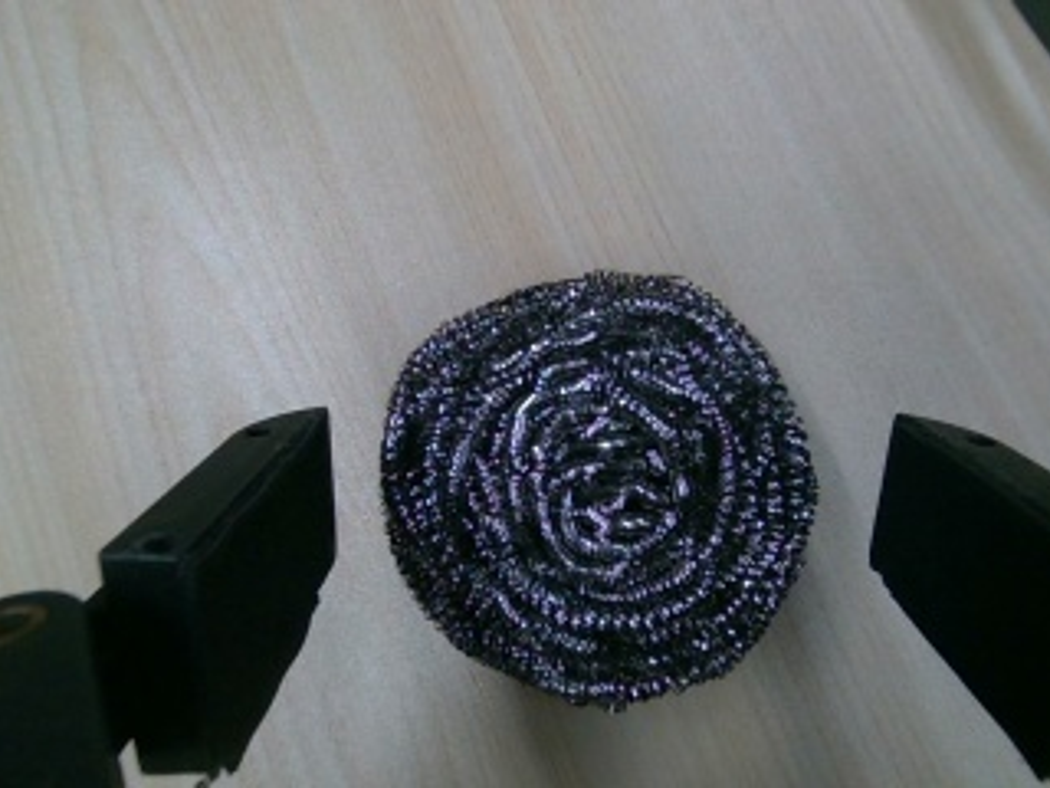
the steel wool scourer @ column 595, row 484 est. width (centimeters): 6
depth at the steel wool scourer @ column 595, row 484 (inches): 4
